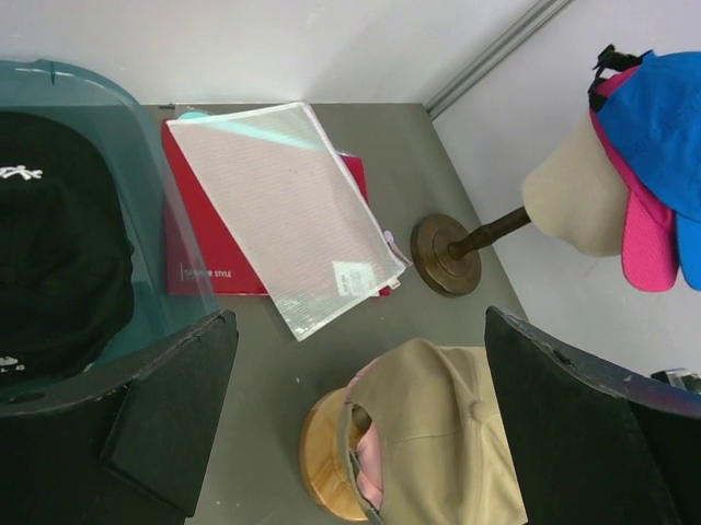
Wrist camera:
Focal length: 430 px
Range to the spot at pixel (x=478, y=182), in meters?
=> In this image, the depth of the spot at pixel (x=478, y=182) is roughly 0.900 m.
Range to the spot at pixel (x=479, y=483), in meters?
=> In this image, the depth of the spot at pixel (x=479, y=483) is roughly 0.318 m.
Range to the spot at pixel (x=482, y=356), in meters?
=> In this image, the depth of the spot at pixel (x=482, y=356) is roughly 0.387 m.
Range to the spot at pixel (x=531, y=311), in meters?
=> In this image, the depth of the spot at pixel (x=531, y=311) is roughly 0.874 m.
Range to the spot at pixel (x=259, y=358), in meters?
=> In this image, the depth of the spot at pixel (x=259, y=358) is roughly 0.516 m.
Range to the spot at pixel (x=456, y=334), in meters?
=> In this image, the depth of the spot at pixel (x=456, y=334) is roughly 0.721 m.
